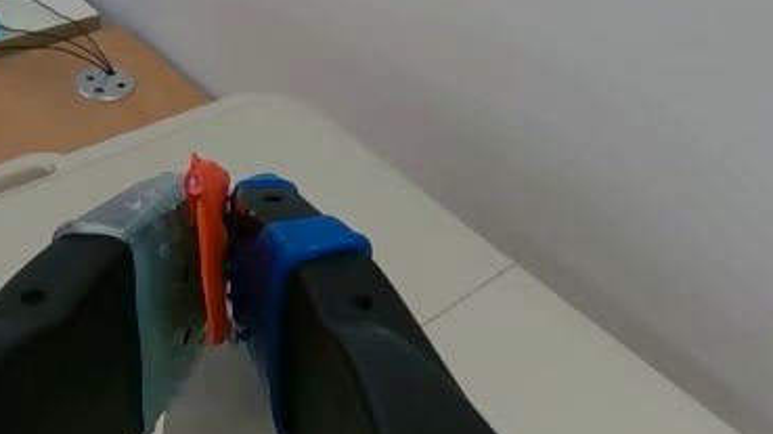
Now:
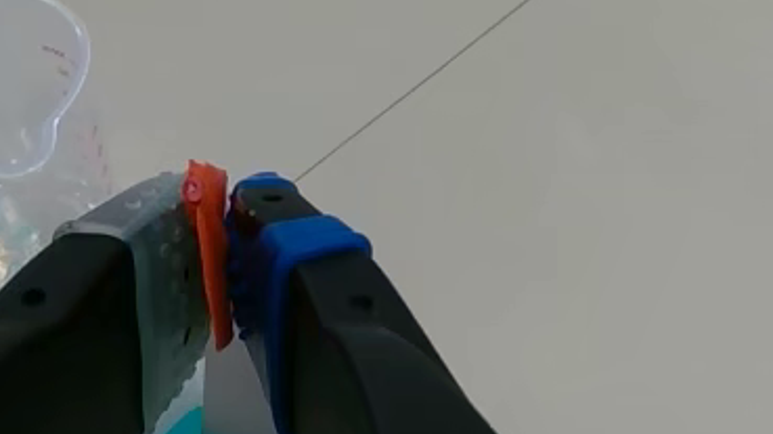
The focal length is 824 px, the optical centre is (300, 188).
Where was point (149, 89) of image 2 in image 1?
hidden
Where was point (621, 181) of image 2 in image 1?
out of view
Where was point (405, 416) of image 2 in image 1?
on the gripper
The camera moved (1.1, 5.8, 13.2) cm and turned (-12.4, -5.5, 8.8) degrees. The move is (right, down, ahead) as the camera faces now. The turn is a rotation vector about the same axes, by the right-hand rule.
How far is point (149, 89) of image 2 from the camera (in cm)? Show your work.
Same point in image 1: hidden, so can't triangulate
Estimated depth ≈ 36.9 cm
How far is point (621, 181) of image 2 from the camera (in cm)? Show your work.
Same point in image 1: out of view, so can't triangulate
Estimated depth ≈ 32.6 cm
